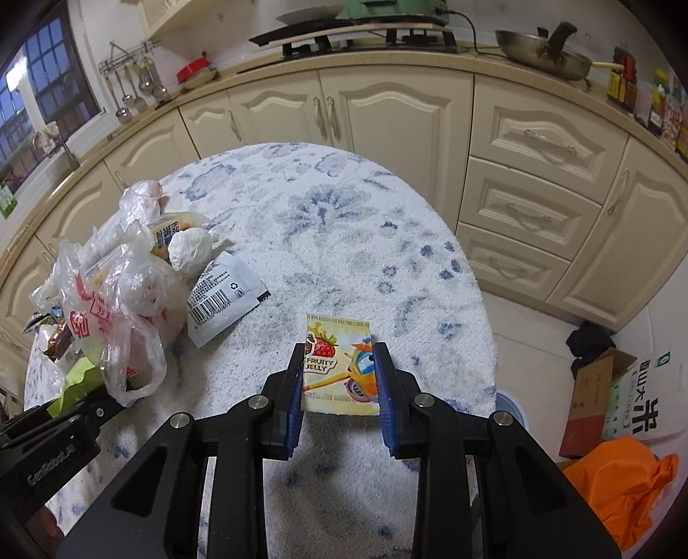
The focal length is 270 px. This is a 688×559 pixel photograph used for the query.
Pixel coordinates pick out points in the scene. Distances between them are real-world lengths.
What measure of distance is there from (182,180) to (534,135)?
2.294 feet

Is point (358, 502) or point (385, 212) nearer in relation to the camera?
point (358, 502)

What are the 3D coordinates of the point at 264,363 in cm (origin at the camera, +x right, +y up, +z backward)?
(-4.0, -4.3, -13.6)

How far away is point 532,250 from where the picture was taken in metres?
0.641

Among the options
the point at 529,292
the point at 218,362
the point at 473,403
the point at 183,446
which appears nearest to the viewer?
the point at 183,446

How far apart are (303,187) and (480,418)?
0.732 ft

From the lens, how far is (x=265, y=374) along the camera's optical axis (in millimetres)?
132

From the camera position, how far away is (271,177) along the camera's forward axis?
0.256m

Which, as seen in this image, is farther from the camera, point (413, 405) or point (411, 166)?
point (411, 166)

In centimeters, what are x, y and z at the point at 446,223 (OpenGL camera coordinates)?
(33.8, 18.2, -76.2)

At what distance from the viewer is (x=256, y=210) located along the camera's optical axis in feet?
0.733

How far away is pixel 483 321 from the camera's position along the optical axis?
129 millimetres

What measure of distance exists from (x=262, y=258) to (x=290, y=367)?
107 mm

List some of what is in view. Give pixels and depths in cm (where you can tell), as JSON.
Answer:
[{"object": "white barcode sachet", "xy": [223, 296], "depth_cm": 15.3}, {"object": "fruity jelly packet", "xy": [338, 366], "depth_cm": 10.6}, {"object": "cardboard box", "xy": [601, 394]}, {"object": "blue bin", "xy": [510, 408]}, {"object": "orange bag", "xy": [618, 486]}, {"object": "table", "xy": [344, 241], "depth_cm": 18.0}]

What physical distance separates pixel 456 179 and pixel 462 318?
0.631 meters

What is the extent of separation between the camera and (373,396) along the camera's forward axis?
0.097 metres

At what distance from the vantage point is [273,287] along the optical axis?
0.167 m

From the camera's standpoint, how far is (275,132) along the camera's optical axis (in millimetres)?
795
